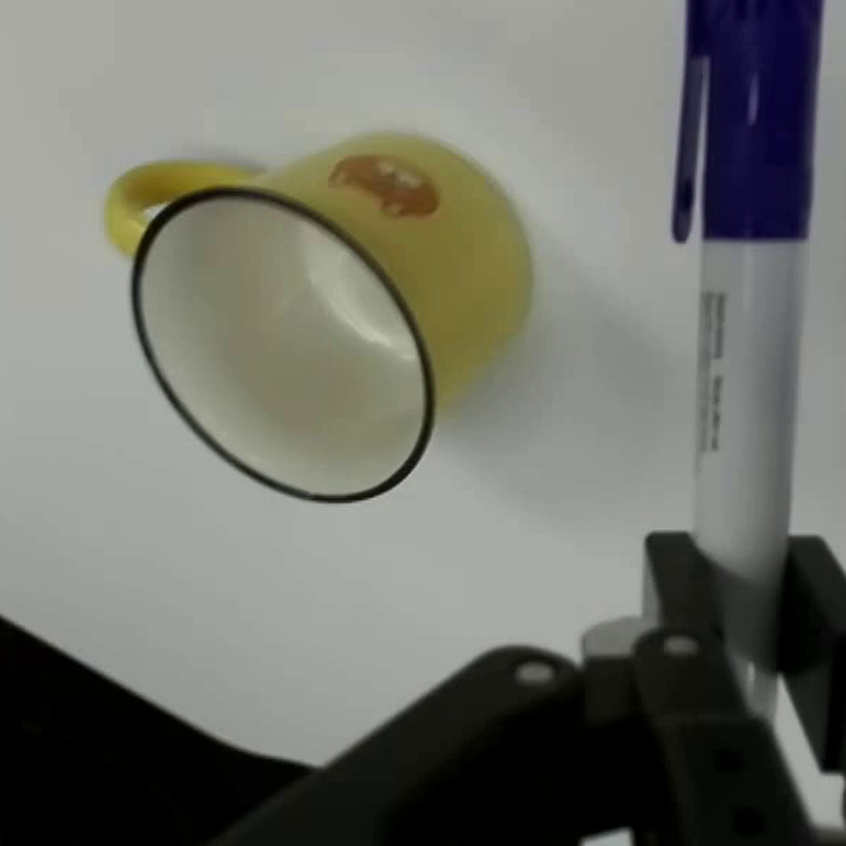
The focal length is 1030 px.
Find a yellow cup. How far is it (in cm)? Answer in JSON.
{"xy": [336, 378], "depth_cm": 33.8}
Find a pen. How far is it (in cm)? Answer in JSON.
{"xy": [741, 299], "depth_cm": 14.6}
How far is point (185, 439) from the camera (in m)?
0.45
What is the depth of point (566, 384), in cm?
36.6
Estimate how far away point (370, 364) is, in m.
0.35
